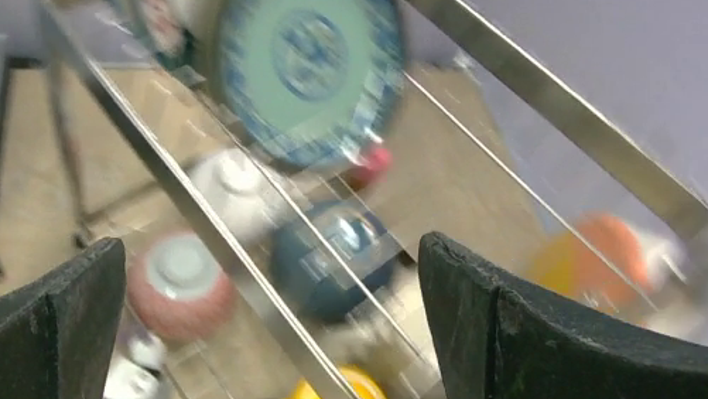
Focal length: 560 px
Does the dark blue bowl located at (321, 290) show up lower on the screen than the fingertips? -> Yep.
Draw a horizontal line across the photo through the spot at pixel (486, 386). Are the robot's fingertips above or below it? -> Above.
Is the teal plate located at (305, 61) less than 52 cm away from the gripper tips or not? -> Yep.
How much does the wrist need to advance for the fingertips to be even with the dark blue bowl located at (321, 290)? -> Approximately 17.3 cm.
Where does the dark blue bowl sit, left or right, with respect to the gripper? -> Right.
